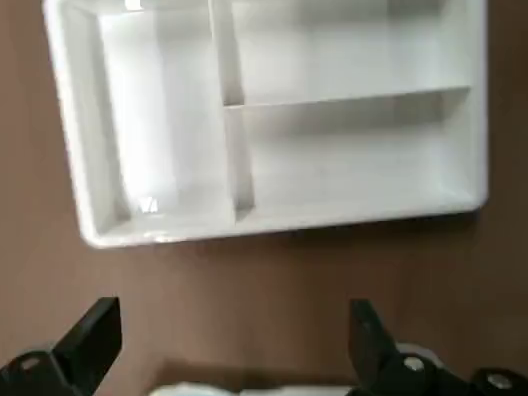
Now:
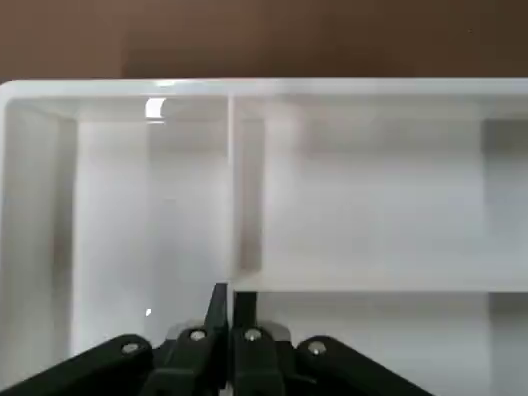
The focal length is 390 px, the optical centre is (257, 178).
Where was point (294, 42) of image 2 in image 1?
out of view
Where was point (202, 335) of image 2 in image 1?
on the gripper
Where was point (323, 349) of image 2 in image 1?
on the gripper
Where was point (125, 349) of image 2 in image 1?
on the gripper
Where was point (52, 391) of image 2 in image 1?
on the gripper
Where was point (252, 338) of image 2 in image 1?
on the gripper
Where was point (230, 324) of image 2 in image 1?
on the gripper
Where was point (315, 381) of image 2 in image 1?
on the gripper
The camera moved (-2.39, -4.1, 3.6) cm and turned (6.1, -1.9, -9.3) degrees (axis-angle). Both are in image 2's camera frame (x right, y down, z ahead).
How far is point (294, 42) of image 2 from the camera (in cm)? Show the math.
Same point in image 1: out of view, so can't triangulate
Depth ~ 21.1 cm
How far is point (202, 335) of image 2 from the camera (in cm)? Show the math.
Same point in image 1: it moves with the camera, so can't triangulate
Depth ~ 10.9 cm
